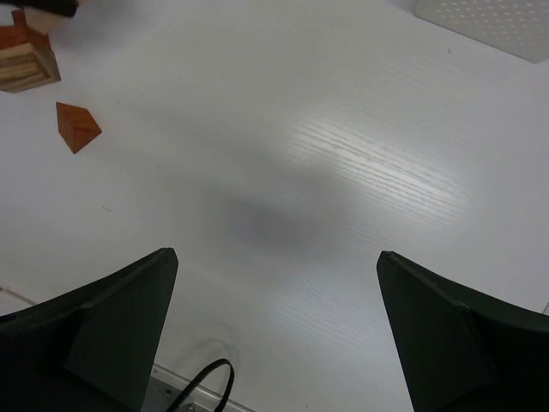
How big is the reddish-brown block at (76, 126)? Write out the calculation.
Real size ~ 4.3 cm
Edge pixels: (61, 103), (87, 142)
Size in the image = sqrt((87 - 61)**2 + (142 - 103)**2) = 47 px
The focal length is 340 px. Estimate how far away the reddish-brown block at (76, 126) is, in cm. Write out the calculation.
Depth = focal length * real size / size in the image = 340 * 4.3 / 47 = 31.1 cm
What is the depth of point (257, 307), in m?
0.352
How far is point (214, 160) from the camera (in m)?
0.336
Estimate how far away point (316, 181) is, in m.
0.326
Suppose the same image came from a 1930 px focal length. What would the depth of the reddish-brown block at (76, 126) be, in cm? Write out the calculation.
Depth = focal length * real size / size in the image = 1930 * 4.3 / 47 = 176.6 cm
